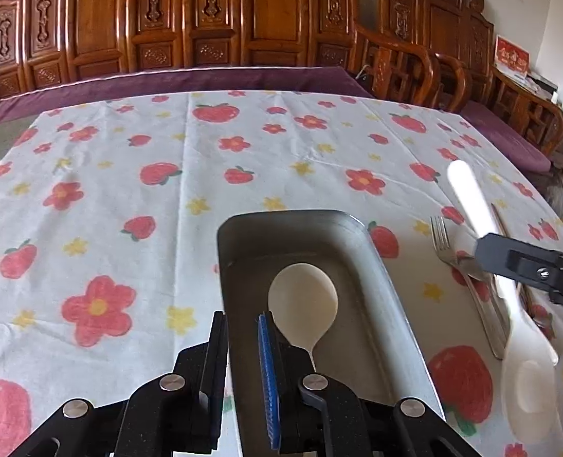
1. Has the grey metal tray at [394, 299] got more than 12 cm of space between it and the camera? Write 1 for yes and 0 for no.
1
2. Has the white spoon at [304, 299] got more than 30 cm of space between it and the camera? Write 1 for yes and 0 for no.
0
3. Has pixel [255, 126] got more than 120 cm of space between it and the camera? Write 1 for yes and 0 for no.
0
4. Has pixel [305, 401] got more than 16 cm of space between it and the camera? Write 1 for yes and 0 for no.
0
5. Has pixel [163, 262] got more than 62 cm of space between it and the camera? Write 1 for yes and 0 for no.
0
